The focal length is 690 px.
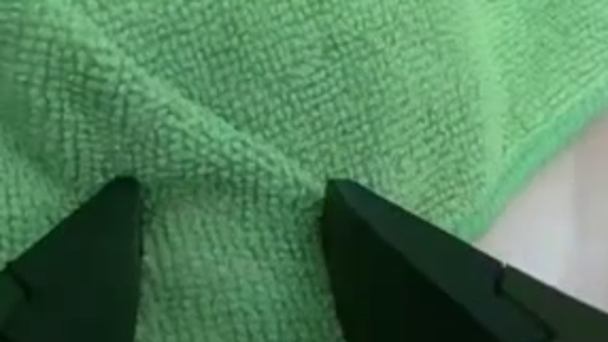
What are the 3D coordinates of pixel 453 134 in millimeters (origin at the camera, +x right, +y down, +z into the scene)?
(27, -7, 134)

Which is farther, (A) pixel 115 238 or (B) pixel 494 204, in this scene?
(B) pixel 494 204

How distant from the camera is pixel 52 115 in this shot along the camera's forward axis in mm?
99

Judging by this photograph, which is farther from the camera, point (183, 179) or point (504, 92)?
point (504, 92)

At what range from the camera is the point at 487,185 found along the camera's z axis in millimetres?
138

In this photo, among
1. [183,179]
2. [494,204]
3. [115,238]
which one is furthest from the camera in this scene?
[494,204]

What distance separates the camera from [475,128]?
13.7 centimetres

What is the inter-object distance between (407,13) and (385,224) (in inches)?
2.19

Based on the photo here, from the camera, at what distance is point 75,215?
88 mm

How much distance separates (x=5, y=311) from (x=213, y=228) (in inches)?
1.91

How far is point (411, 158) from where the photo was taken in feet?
0.425

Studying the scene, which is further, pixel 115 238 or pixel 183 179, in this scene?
pixel 183 179

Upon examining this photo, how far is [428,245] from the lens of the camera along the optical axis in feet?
0.283

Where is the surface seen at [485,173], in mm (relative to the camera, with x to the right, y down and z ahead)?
(33, 0, 138)

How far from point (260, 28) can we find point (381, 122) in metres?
0.027

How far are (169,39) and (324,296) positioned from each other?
49mm

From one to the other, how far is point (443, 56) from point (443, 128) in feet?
0.047

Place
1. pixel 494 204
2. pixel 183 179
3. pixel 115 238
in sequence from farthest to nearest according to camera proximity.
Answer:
pixel 494 204
pixel 183 179
pixel 115 238

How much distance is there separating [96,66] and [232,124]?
25mm

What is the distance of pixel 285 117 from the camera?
119 mm

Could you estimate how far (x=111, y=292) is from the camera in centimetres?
7.8

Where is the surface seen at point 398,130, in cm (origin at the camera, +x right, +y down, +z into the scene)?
(1.6, -0.8, 12.9)

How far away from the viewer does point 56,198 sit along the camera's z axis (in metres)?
0.100
